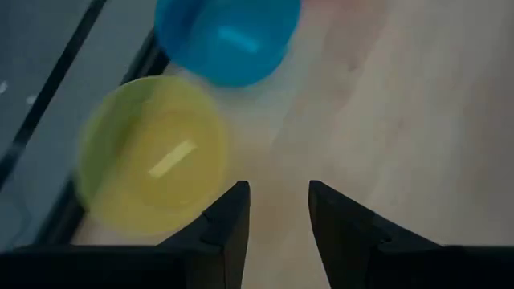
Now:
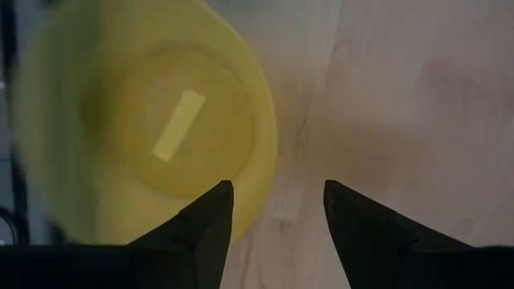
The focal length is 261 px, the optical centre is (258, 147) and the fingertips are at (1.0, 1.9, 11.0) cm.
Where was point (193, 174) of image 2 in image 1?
[169, 190]
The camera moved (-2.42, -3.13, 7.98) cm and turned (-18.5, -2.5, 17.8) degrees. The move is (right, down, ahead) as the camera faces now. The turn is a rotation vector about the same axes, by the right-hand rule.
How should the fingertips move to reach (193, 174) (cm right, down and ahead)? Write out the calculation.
In image 1: (169, 190)
Lens distortion: small
With the camera's turn undone = (169, 190) rotated by (18.5, 2.5, -17.8) degrees = (187, 129)
Parallax in y = 129 - 174 = -45 px
Pixels from centre = 129 - 147 = -18 px
Depth = (focal length * move down - pixels from centre * move ahead) / parallax = (261 * (-3.13) - (-18) * 7.98) / (-45) = (-816.93 - (-143.64)) / (-45) = -673.29 / (-45) = 15.0 cm
Right of the camera = (x - centre x) * depth / focal length = (193 - 258) * 15.0 / 261 = -3.7 cm
Down from the camera = (y - centre y) * depth / focal length = (174 - 147) * 15.0 / 261 = 1.6 cm
Offset = (right, down, depth) - fingertips = (-3.7, 1.6, 15.0) - (1.0, 1.9, 11.0) = (-4.7, -0.3, 4.0) cm
Between the fingers? no
